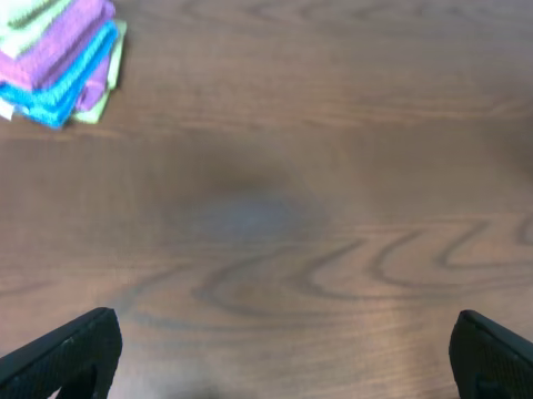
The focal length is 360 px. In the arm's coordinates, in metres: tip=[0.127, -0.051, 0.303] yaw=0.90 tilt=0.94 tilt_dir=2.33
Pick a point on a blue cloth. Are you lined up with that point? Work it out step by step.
Blue cloth: pixel (47, 104)
Spot straight below the gripper: (223, 368)
Gap right in the image ≈ -0.221 m
Gap up in the image ≈ 0.264 m
Image right, in the arm's axes = (cos(yaw), sin(yaw)) = (cos(0.90), sin(0.90)) = (0.622, 0.783)
Image up, in the arm's axes = (-sin(yaw), cos(yaw)) = (-0.783, 0.622)
Move = gap right * image right + gap up * image up = -0.221 * (0.622, 0.783) + 0.264 * (-0.783, 0.622) = (-0.344, -0.009) m
Target = tip + move = (0.127, -0.051) + (-0.344, -0.009) = (-0.217, -0.060) m
Distance to move = sqrt((-0.344)^2 + (-0.009)^2) = 0.344 m
Lined up (within 0.02 m)? 0.344 >= 0.02, so no
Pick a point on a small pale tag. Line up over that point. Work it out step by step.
Small pale tag: pixel (4, 109)
Spot straight below the gripper: (223, 368)
Gap right in the image ≈ -0.256 m
Gap up in the image ≈ 0.247 m
Image right, in the arm's axes = (cos(yaw), sin(yaw)) = (cos(0.90), sin(0.90)) = (0.622, 0.783)
Image up, in the arm's axes = (-sin(yaw), cos(yaw)) = (-0.783, 0.622)
Move = gap right * image right + gap up * image up = -0.256 * (0.622, 0.783) + 0.247 * (-0.783, 0.622) = (-0.353, -0.047) m
Target = tip + move = (0.127, -0.051) + (-0.353, -0.047) = (-0.226, -0.098) m
Distance to move = sqrt((-0.353)^2 + (-0.047)^2) = 0.356 m
Already lined up (within 0.02 m)? 0.356 >= 0.02, so no
